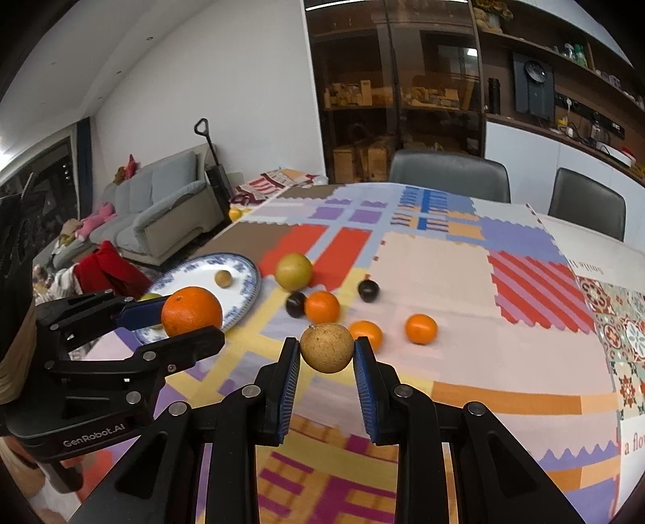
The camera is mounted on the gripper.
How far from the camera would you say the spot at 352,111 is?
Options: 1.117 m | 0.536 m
1.117 m
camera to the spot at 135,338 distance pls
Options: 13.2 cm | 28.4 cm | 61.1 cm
28.4 cm
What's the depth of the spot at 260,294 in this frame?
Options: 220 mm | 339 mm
339 mm
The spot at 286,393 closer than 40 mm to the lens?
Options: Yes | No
No
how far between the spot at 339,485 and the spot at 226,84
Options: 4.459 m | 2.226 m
2.226 m
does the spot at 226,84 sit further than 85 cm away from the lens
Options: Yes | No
Yes
